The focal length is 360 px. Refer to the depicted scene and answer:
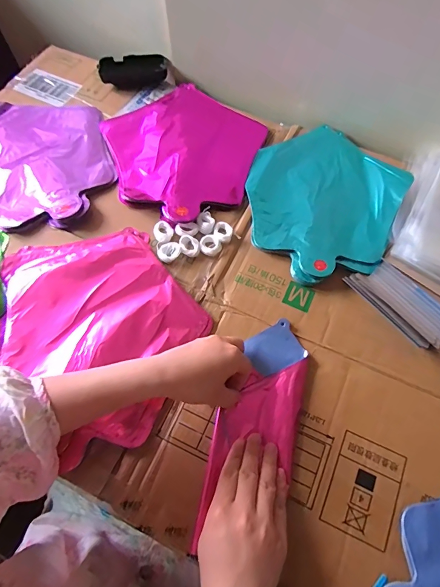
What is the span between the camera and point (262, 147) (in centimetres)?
54.8

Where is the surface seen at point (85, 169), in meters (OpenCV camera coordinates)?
(-0.196, -0.181, 0.523)

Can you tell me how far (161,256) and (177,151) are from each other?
178 millimetres

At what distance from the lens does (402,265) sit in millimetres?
456

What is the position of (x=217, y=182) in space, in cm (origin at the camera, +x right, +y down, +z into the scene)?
(-0.4, -15.8, 51.3)

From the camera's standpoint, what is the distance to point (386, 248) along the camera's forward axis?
0.464m

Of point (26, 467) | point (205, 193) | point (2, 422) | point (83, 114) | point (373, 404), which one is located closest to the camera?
point (2, 422)

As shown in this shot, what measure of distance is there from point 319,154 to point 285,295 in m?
0.245

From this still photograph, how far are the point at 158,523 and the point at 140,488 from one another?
3.6 centimetres

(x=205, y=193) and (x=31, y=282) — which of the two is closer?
(x=31, y=282)

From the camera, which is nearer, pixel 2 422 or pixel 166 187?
pixel 2 422

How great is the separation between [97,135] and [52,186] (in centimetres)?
12.2

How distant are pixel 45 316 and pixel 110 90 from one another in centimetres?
42.4

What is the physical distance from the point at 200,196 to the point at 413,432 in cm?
38.4

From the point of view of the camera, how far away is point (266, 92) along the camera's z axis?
0.622m

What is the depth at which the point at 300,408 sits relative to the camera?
15.43 inches

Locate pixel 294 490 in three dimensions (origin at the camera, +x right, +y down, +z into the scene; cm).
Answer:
(7.5, 20.0, 36.3)

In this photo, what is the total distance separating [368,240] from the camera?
46.9cm

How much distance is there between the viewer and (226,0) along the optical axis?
21.21 inches

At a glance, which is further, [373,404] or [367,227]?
[367,227]

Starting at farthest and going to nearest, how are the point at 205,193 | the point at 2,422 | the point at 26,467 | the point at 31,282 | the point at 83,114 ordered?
the point at 83,114
the point at 205,193
the point at 31,282
the point at 26,467
the point at 2,422

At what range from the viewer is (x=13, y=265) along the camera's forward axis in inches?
18.29

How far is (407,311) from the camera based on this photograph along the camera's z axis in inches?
16.88
